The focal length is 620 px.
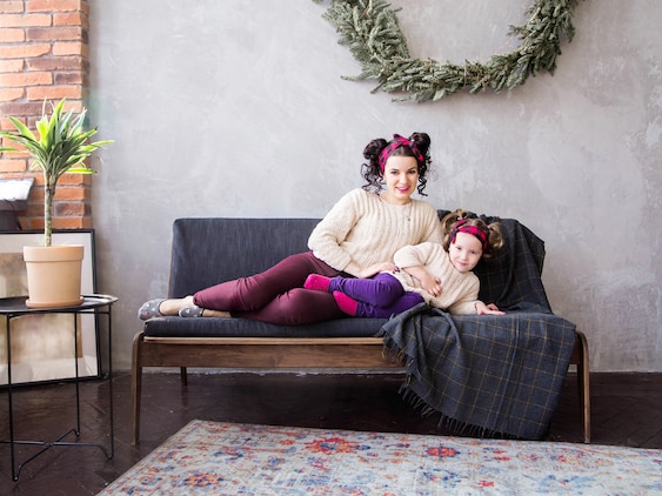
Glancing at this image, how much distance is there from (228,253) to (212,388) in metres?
0.75

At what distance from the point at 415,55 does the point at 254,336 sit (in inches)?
77.6

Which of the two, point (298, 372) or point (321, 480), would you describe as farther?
point (298, 372)

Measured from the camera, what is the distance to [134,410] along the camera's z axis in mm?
2586

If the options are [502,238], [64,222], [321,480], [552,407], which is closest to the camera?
[321,480]

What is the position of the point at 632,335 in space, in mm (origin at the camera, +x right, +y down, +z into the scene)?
(1819, 529, 3728)

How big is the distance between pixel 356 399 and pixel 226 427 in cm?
78

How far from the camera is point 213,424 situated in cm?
275

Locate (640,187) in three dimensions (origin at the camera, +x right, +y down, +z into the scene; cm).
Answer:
(184, -36, 368)

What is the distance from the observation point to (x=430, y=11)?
3.62 m

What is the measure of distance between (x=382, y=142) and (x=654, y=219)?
1.77 meters

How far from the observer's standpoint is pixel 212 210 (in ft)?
12.3

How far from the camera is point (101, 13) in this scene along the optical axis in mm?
3687

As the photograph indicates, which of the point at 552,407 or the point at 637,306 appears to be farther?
the point at 637,306

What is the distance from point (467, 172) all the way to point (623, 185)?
935 mm

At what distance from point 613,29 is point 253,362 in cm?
282

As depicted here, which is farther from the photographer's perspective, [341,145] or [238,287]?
[341,145]

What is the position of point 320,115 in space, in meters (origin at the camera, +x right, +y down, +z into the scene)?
(-0.06, -0.79, 3.69)

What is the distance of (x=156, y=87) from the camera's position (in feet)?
12.2

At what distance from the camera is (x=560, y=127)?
365 centimetres

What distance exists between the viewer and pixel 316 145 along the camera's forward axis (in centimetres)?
371

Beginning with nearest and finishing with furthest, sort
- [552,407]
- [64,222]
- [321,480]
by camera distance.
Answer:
[321,480] < [552,407] < [64,222]

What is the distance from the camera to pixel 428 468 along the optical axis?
2.25 metres
